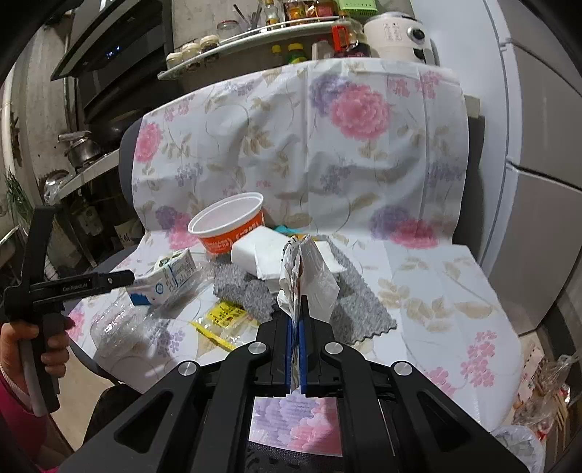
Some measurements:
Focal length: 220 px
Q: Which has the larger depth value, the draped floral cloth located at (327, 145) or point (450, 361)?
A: The draped floral cloth located at (327, 145).
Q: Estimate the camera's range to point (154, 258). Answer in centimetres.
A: 45.1 cm.
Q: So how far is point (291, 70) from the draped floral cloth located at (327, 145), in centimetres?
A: 17.8 cm.
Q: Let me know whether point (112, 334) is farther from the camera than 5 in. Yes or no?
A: Yes.
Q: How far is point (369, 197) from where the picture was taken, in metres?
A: 0.388 m.
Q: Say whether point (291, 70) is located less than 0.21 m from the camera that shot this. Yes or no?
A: No.
